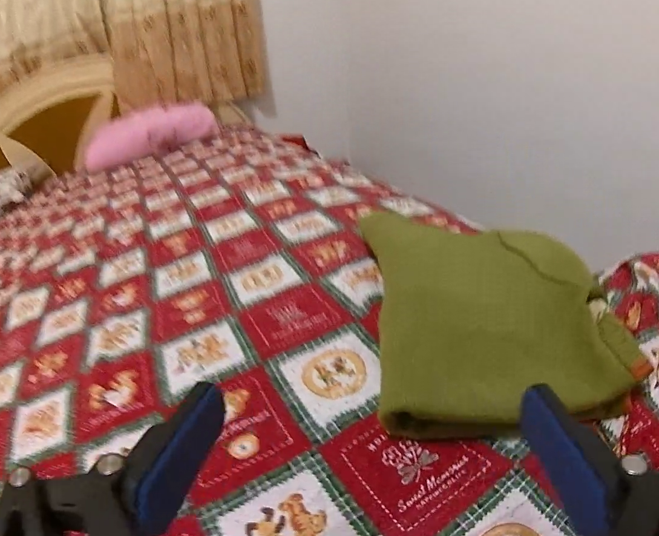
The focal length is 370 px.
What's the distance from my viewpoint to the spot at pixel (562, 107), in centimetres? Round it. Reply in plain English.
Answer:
The depth of the spot at pixel (562, 107) is 95 cm.
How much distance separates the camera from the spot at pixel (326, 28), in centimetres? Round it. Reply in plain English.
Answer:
The depth of the spot at pixel (326, 28) is 182 cm.
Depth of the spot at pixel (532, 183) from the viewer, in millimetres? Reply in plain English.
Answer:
The spot at pixel (532, 183) appears at a camera distance of 1191 mm.
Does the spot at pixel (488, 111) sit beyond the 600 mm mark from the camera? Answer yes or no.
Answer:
Yes
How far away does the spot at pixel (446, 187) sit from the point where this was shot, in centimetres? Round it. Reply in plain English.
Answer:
The z-distance from the camera to the spot at pixel (446, 187) is 161 cm.
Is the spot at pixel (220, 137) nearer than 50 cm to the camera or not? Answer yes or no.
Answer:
No
